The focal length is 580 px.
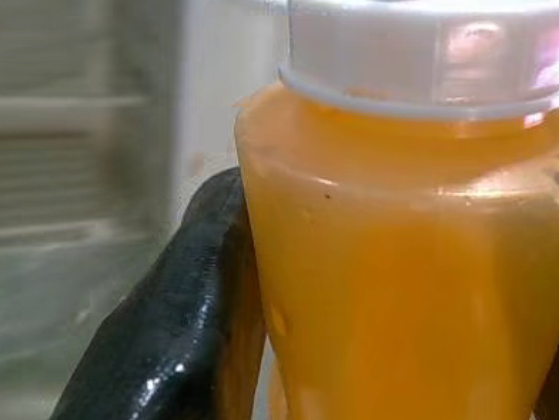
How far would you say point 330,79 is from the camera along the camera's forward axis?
0.063m

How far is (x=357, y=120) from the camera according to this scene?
62 millimetres

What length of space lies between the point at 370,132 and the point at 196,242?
2.5cm

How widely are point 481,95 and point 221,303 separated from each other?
3.6 centimetres

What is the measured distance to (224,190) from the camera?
8.0cm

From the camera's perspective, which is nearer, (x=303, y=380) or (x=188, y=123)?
(x=303, y=380)

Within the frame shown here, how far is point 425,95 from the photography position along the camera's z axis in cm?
5.8

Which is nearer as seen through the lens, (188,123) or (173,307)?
(173,307)

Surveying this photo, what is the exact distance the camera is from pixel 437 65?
57mm

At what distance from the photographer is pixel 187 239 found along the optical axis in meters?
0.072

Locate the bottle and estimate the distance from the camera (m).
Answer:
(421, 306), 0.061 m

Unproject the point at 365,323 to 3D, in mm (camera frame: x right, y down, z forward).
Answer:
(10, 13, 65)

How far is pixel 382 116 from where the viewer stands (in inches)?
2.34

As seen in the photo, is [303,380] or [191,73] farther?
[191,73]

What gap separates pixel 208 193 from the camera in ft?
0.267

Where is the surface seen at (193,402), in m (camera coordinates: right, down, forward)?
(-0.008, 0.019, 0.058)
